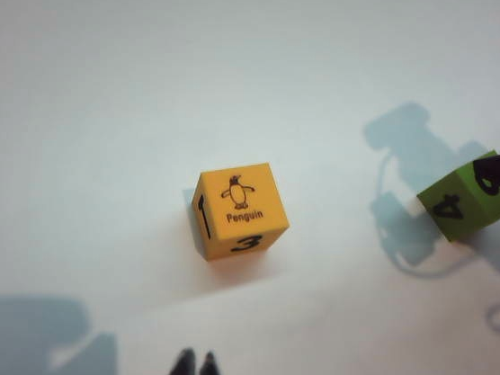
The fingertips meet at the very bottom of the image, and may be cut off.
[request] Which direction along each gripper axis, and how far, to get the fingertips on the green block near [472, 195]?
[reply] 19.4 cm right; 7.2 cm down; 22.7 cm forward
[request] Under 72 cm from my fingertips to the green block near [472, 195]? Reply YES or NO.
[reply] YES
